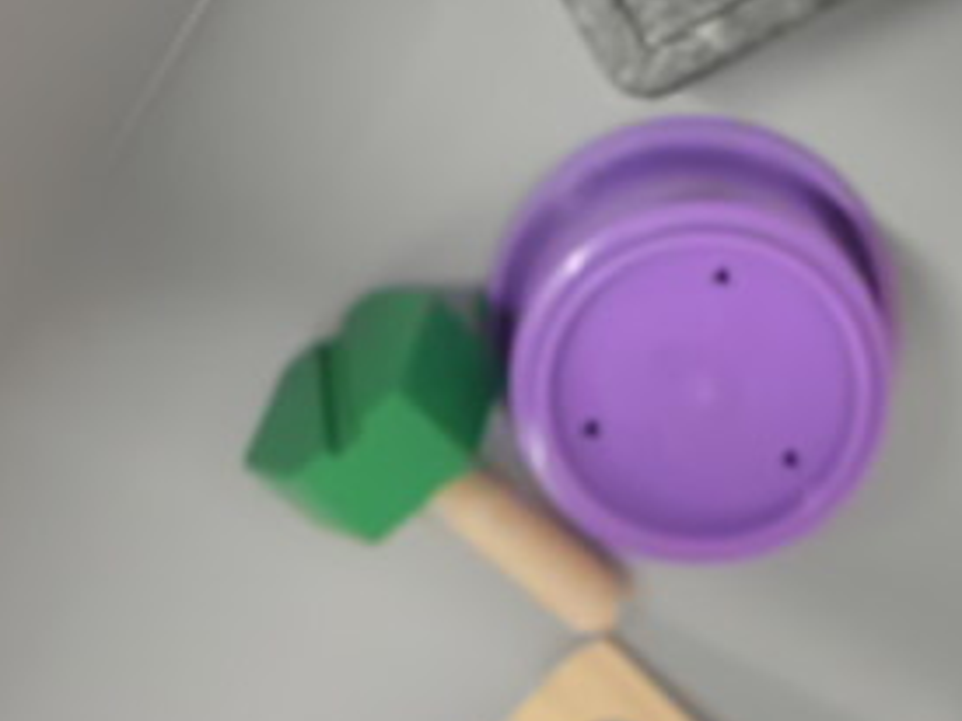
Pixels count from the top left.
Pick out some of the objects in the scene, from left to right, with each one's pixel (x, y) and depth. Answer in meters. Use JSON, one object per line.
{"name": "green wooden nut", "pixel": [369, 425], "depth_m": 0.228}
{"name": "purple plastic cup", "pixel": [697, 316], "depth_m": 0.223}

